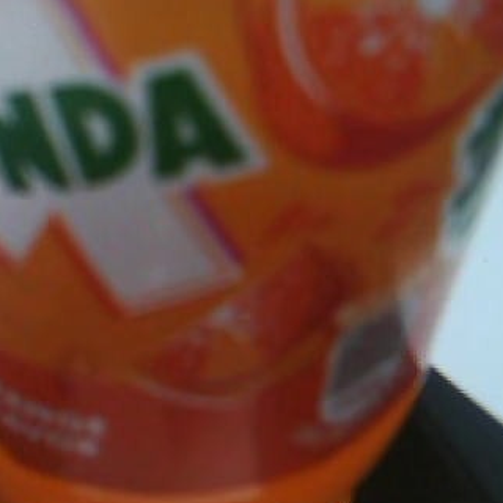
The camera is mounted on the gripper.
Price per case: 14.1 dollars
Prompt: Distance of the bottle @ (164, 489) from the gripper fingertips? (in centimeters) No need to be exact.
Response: That's about 4 centimeters.

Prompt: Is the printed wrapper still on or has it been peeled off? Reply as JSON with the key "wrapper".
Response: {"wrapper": "still on"}

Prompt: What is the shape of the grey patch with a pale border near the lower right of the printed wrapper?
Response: roughly rectangular

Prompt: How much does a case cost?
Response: A case costs 14.1 dollars.

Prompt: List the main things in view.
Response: an orange drink bottle, a black object

